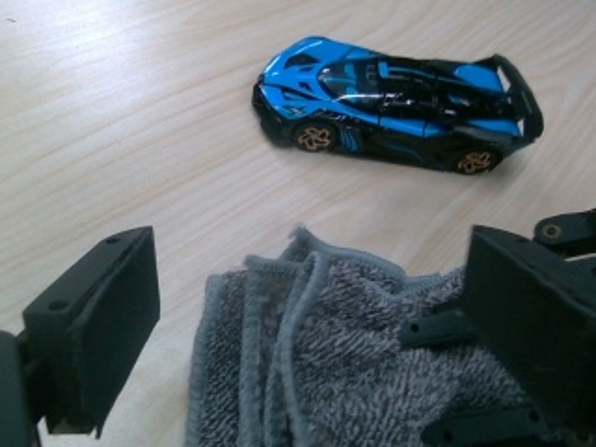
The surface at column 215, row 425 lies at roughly 4.8 in from the camera.
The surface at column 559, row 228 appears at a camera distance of 5.2 in.
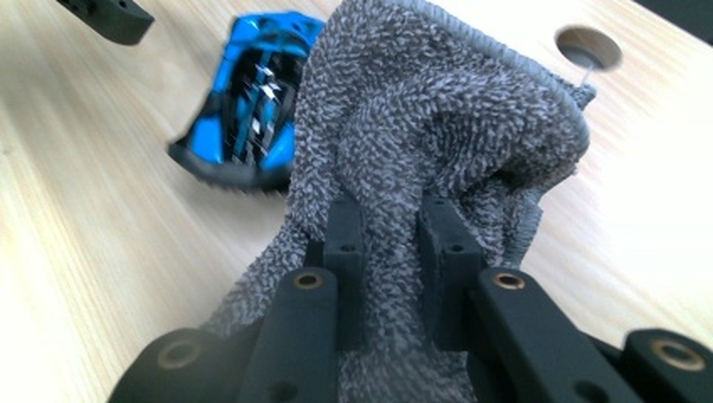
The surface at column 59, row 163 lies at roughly 8.1 in from the camera.
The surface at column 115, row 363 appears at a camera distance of 6.3 in.
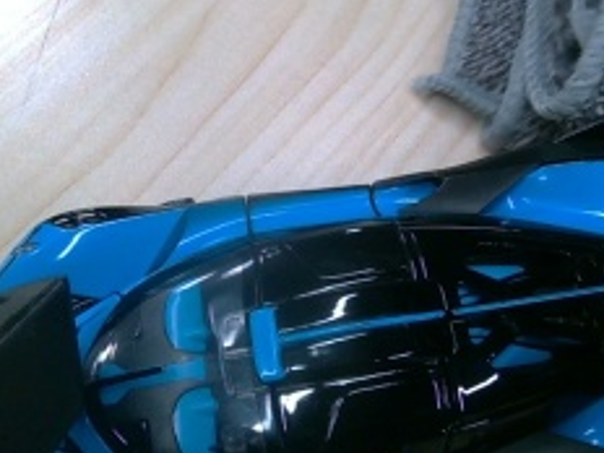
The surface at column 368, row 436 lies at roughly 3.3 in from the camera.
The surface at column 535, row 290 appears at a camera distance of 3.7 in.
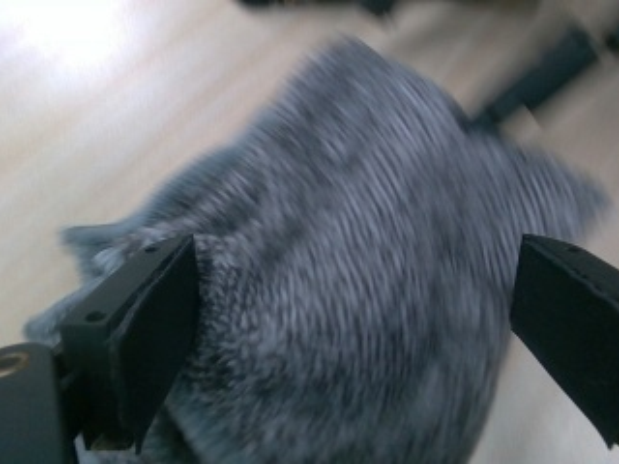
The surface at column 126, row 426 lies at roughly 2.4 in from the camera.
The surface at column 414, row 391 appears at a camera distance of 3.5 in.
